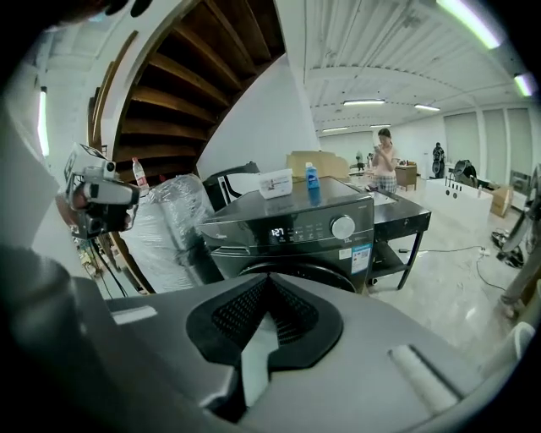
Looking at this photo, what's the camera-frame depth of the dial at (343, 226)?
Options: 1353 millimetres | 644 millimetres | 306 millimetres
306 millimetres

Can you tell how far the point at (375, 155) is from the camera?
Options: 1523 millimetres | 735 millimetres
1523 millimetres

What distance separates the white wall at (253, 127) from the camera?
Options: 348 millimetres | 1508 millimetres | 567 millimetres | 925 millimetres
1508 millimetres

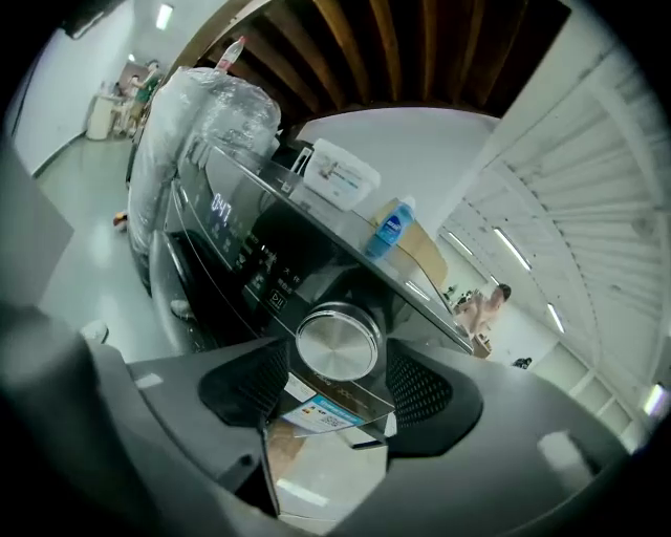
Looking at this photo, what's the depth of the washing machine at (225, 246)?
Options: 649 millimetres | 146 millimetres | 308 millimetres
146 millimetres

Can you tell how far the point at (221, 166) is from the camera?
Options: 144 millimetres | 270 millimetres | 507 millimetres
144 millimetres

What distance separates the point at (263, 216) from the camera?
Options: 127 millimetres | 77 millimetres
127 millimetres

